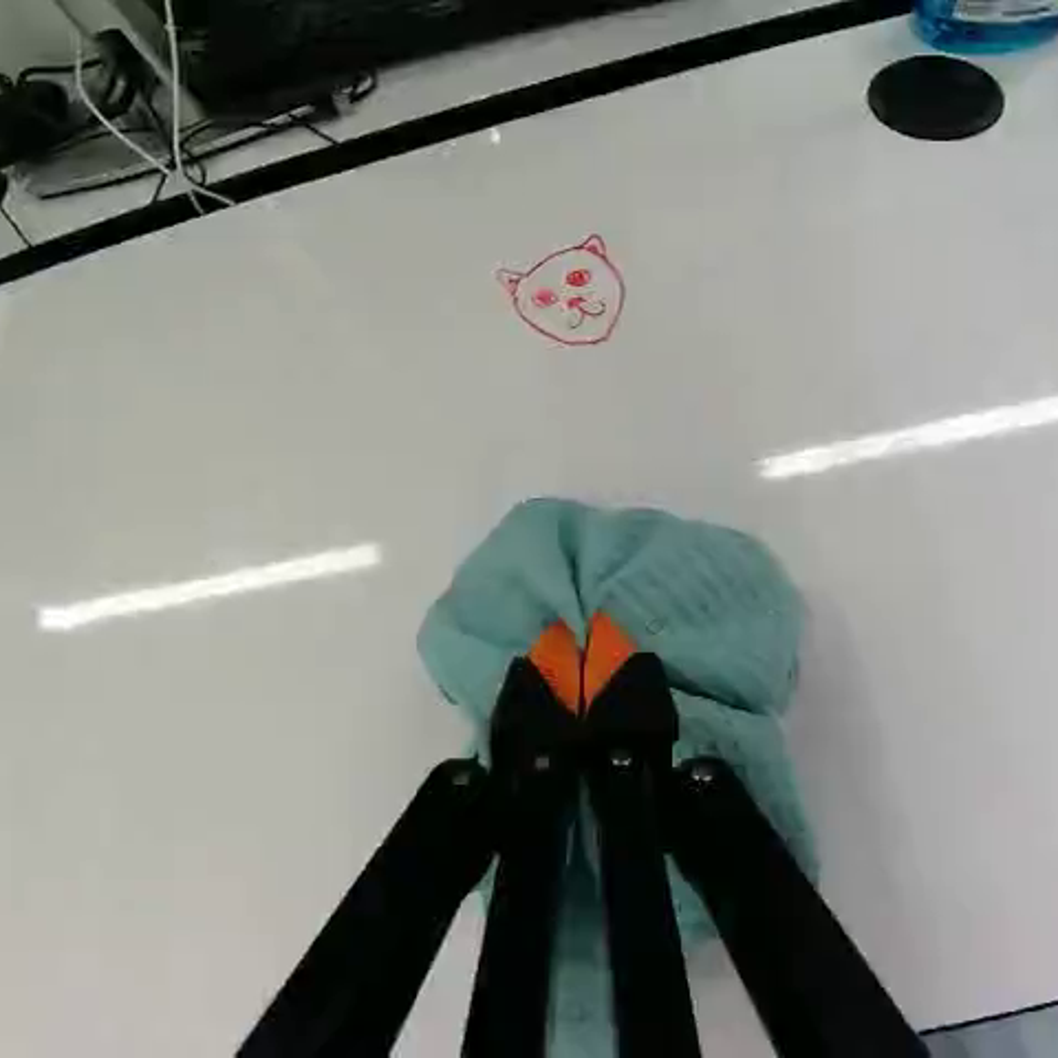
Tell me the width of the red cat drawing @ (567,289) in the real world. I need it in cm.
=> 7.2 cm
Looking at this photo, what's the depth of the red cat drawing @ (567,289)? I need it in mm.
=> 354 mm
